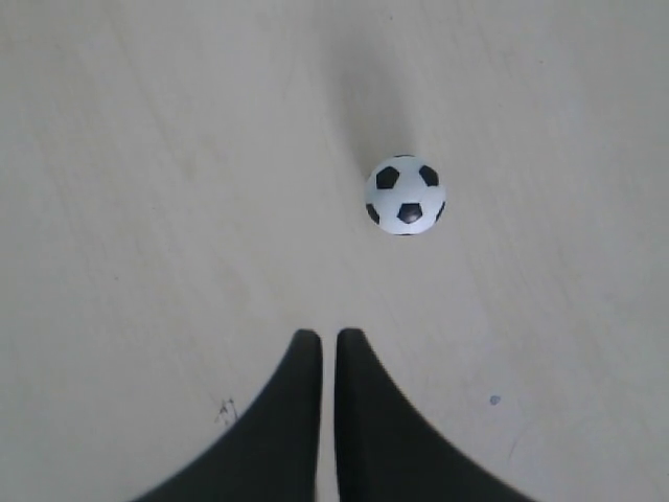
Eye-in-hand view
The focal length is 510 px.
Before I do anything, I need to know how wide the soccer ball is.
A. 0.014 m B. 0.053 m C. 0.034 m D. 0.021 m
C. 0.034 m
